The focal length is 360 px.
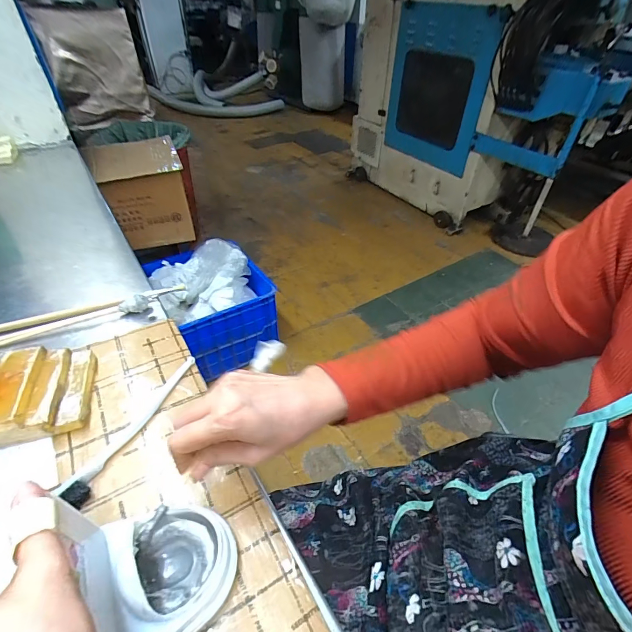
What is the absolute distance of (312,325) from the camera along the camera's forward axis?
164.9cm

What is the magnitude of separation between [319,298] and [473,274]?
36.65 inches

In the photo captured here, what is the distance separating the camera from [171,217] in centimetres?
131.3

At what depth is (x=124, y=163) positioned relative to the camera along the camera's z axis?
1.321 m

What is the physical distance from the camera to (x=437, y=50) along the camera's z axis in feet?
6.703

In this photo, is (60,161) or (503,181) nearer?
(60,161)

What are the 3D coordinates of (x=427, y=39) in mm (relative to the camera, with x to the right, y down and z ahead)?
(622, -1533, 2005)

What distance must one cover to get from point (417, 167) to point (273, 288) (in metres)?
1.723

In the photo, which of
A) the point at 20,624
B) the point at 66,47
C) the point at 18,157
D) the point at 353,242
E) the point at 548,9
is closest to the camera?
the point at 20,624

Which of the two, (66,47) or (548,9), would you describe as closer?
(548,9)

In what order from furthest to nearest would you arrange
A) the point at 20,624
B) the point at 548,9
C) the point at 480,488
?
the point at 548,9 > the point at 480,488 > the point at 20,624

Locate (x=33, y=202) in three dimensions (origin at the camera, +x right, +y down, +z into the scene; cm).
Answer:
(-63.4, -25.4, 83.0)

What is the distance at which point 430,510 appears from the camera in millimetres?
365

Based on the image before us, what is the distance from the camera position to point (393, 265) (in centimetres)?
209.8

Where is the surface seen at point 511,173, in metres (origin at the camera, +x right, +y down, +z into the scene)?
(1.247, -0.908, 2.281)

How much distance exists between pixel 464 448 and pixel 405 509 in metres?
0.107

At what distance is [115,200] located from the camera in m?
1.204

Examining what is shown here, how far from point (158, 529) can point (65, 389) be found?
0.634 ft

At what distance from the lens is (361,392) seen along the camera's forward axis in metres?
0.299

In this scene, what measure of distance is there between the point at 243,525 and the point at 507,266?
2230mm

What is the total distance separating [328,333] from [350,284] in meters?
0.416

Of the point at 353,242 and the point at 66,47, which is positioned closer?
the point at 66,47

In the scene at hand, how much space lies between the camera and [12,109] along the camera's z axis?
916 millimetres
